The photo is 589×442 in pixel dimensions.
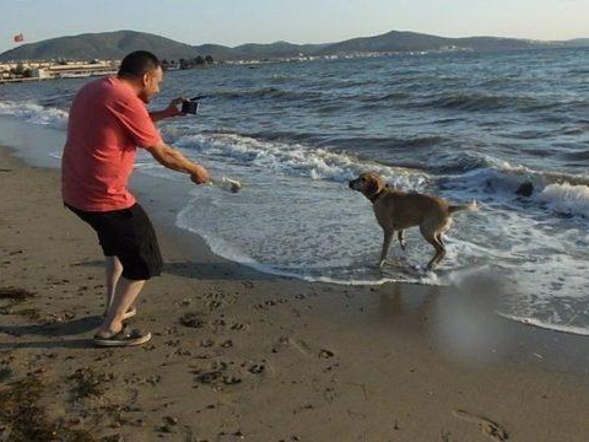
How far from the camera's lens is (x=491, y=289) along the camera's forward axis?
5.77 metres

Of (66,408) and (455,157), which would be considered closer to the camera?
(66,408)

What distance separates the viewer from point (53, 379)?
421cm

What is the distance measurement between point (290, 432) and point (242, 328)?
1605mm

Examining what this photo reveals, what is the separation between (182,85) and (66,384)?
57.5 meters

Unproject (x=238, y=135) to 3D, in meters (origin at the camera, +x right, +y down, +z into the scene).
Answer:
(-1.60, -2.45, 18.38)

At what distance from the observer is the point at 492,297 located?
5.57 metres

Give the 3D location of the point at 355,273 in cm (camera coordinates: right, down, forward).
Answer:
(61, 52, 636)

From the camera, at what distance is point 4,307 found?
17.9ft

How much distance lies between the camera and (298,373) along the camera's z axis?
4241 mm

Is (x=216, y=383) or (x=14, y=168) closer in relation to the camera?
(x=216, y=383)

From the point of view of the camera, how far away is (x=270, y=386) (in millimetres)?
4076

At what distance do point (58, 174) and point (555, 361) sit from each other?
1021cm

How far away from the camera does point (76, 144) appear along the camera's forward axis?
13.9 feet

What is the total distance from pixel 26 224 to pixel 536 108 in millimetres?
16517

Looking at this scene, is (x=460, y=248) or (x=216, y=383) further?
(x=460, y=248)

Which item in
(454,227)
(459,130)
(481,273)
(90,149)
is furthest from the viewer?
(459,130)

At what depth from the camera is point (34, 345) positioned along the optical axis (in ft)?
15.6

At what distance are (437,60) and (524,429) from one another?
74.6 metres

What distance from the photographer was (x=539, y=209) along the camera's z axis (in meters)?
8.85

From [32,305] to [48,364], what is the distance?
1240 millimetres

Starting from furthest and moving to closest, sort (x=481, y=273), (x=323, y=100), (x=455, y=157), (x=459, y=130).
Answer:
(x=323, y=100) → (x=459, y=130) → (x=455, y=157) → (x=481, y=273)

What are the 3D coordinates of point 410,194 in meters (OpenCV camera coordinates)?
(1.24, -0.28, 6.76)
